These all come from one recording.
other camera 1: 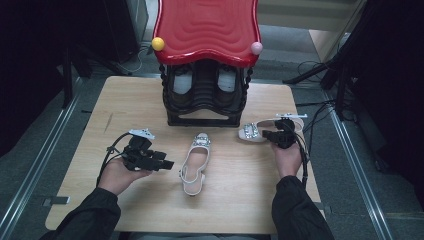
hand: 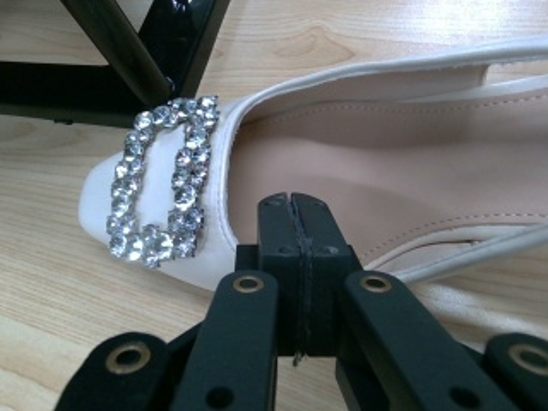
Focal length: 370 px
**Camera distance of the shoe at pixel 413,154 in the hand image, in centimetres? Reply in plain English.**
Depth: 14.4 cm.

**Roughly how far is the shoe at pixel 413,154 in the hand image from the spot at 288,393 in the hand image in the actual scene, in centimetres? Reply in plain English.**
Close to 9.8 cm.

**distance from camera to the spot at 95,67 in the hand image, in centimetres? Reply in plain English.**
Somewhere near 19.0 cm.

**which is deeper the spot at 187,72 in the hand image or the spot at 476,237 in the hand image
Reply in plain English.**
Looks like the spot at 187,72 in the hand image.

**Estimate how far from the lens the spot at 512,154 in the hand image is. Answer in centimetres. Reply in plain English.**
I'd estimate 13.1 cm.

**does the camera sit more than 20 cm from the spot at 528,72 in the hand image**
No

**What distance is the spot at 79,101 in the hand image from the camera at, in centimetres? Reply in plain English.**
Looks like 18.5 cm.

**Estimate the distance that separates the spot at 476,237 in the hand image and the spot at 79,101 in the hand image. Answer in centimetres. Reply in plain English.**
Just about 18.7 cm.

